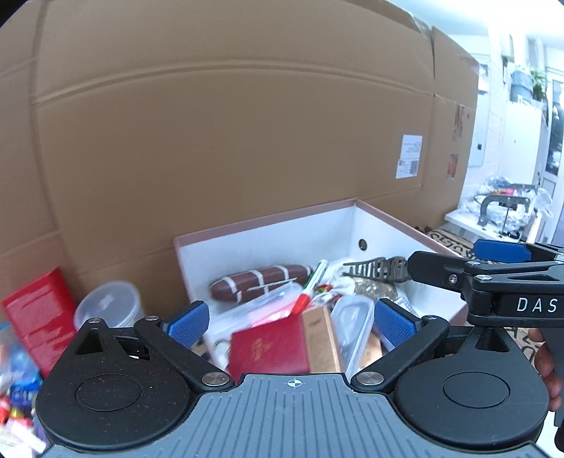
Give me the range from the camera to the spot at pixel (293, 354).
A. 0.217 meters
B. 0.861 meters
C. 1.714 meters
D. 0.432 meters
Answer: A.
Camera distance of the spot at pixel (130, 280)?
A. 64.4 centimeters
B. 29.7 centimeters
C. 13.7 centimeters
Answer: B.
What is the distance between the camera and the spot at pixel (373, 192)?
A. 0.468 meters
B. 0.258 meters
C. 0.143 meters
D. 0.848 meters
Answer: A.
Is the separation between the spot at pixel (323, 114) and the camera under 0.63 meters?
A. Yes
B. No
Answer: A.
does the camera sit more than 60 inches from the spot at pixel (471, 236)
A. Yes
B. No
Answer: B.
